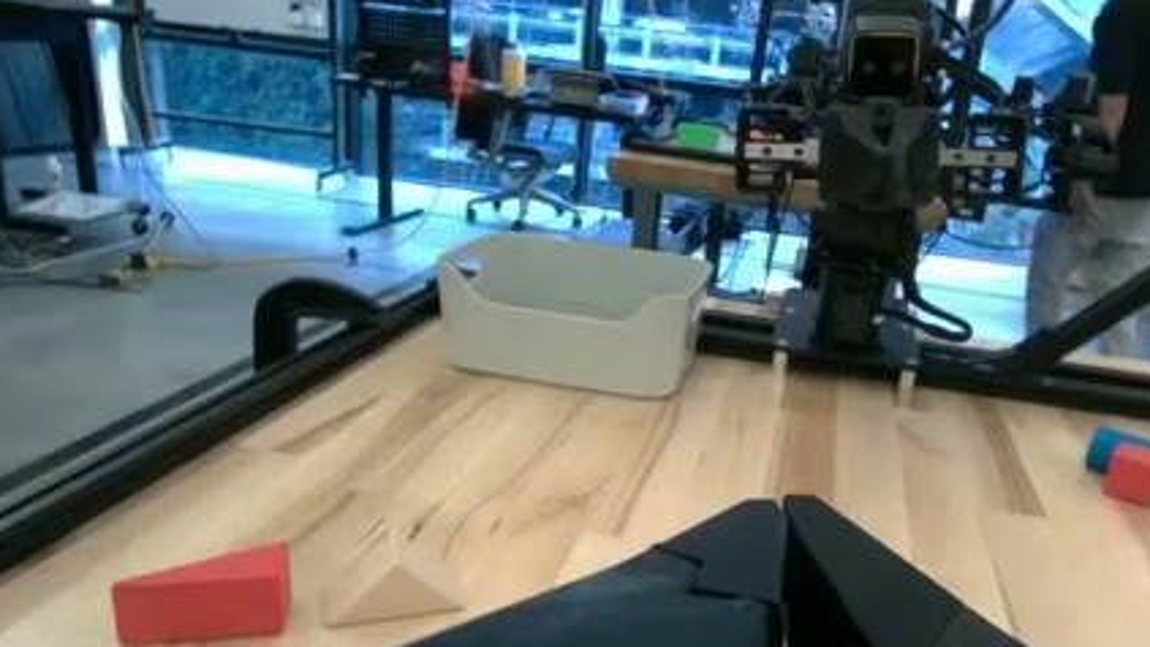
How broad is the red block located at 216,596?
[A] 0.4 centimetres
[B] 3.1 centimetres
[C] 0.8 centimetres
[D] 1.5 centimetres
Answer: B
i need the depth for the red block located at 216,596
[A] 19.5 centimetres
[B] 61.8 centimetres
[C] 34.7 centimetres
Answer: C
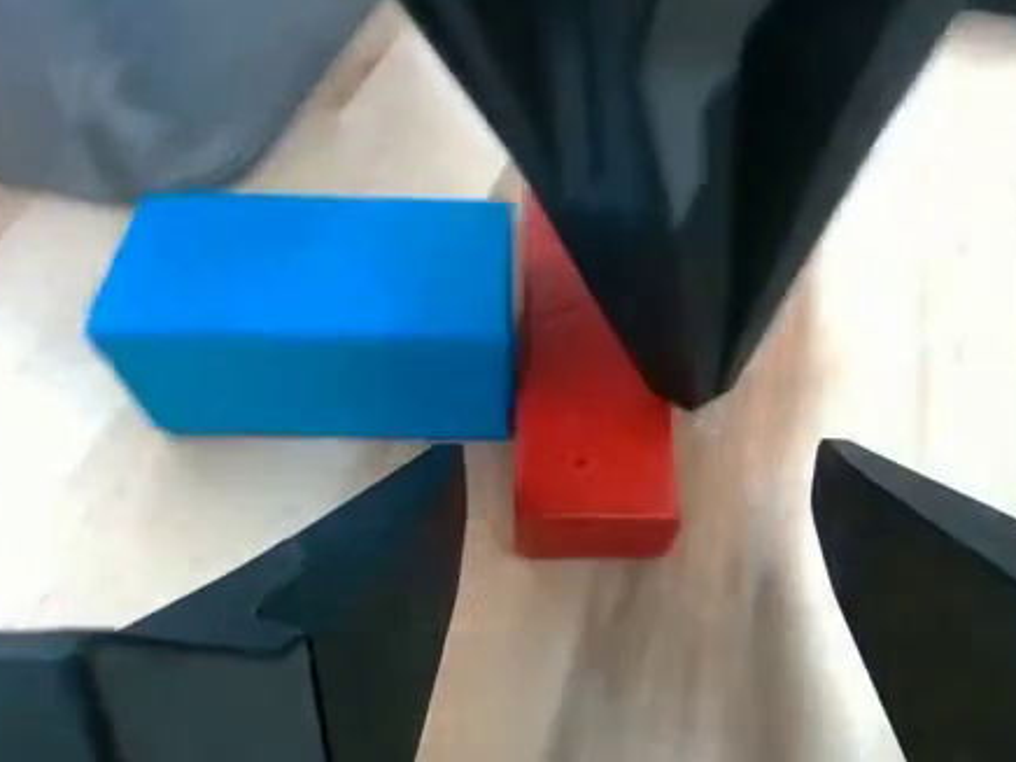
How broad is the blue block located at 299,315?
[A] 7.8 centimetres
[B] 3.9 centimetres
Answer: B
i need the depth for the long red block located at 595,469
[A] 5.8 centimetres
[B] 11.3 centimetres
Answer: B
